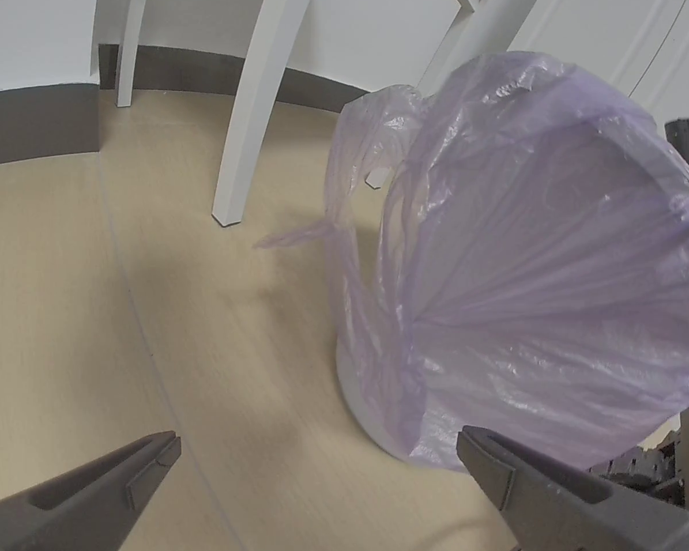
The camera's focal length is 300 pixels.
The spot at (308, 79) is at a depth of 28.7 inches.
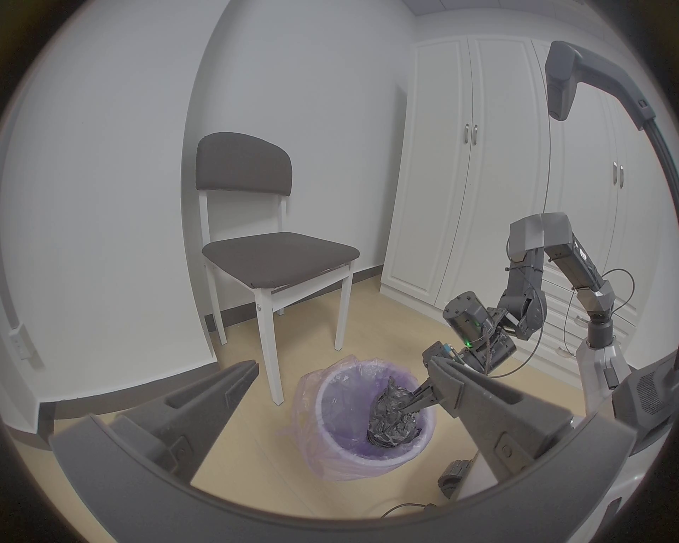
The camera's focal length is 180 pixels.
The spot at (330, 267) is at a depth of 18.3 inches.
